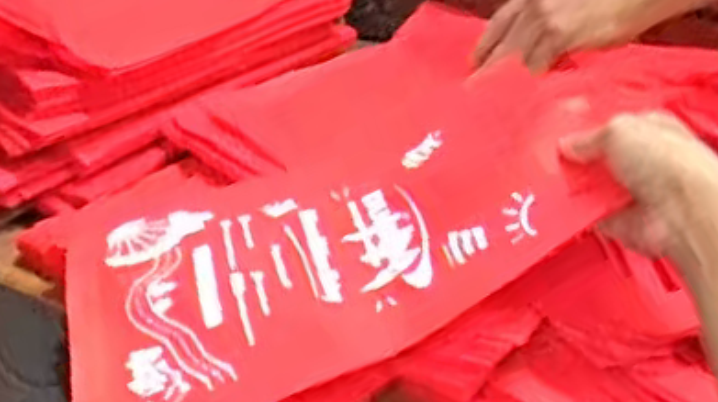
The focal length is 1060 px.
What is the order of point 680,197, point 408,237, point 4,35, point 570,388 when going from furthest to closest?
point 4,35, point 408,237, point 570,388, point 680,197

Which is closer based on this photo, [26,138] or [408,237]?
[408,237]

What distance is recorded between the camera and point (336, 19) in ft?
3.823

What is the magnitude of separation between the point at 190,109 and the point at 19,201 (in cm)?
16.7

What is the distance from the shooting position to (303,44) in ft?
3.796

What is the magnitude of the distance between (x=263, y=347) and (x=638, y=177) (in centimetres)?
24.0

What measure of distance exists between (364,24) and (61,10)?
14.58 inches

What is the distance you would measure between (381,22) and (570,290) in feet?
2.336

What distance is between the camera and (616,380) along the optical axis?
610 mm

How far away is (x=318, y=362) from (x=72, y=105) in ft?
1.342

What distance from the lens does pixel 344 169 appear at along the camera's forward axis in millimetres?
801

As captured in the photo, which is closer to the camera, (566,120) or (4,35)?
(566,120)

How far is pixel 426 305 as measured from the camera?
61.9 cm

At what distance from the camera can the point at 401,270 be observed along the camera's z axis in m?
0.657

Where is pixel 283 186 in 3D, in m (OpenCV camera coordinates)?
(-0.057, -0.011, 0.814)

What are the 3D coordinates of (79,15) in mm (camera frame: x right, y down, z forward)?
(-337, -225, 1313)

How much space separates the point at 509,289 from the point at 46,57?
489mm

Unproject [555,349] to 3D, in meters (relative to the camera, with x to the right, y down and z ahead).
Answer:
(0.114, 0.087, 0.608)

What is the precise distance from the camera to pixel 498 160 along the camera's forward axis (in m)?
0.692

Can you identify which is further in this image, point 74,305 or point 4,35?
point 4,35

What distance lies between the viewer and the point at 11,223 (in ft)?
2.970

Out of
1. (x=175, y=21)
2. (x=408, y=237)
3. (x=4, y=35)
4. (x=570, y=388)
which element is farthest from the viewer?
(x=175, y=21)

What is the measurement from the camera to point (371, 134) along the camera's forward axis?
2.727 feet
